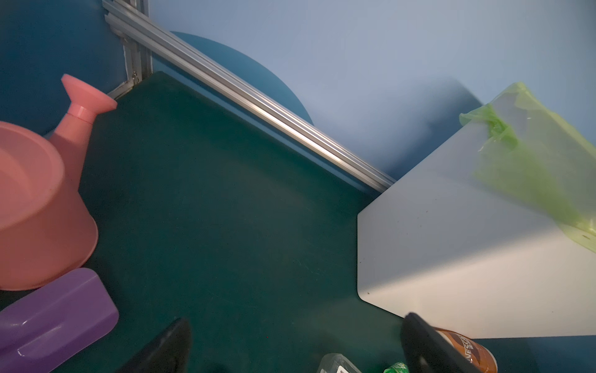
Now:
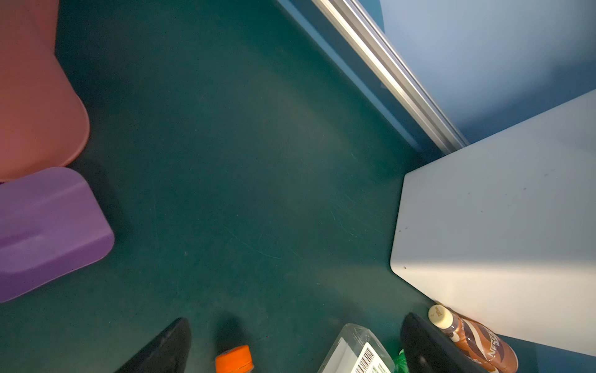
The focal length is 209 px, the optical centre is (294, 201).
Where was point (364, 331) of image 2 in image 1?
[337, 356]
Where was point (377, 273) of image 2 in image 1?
[347, 304]
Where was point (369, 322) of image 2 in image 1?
[345, 349]
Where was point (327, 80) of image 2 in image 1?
[279, 157]
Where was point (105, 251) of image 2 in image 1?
[111, 326]
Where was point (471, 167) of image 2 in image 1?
[395, 200]
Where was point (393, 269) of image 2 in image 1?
[361, 297]
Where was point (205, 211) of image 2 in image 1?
[189, 280]
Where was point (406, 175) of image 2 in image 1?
[358, 215]
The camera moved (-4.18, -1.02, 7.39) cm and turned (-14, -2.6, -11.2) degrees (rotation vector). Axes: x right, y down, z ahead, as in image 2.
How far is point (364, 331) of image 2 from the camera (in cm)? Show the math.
Match in image 1: (337, 356)
Lens distortion: small, but non-square pixels can throw off triangulation
Depth by eye ≈ 24.1 cm
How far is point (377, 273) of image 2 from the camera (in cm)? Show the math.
Match in image 1: (347, 304)
Lens distortion: small, but non-square pixels can throw off triangulation
Depth by eye ≈ 31.6 cm
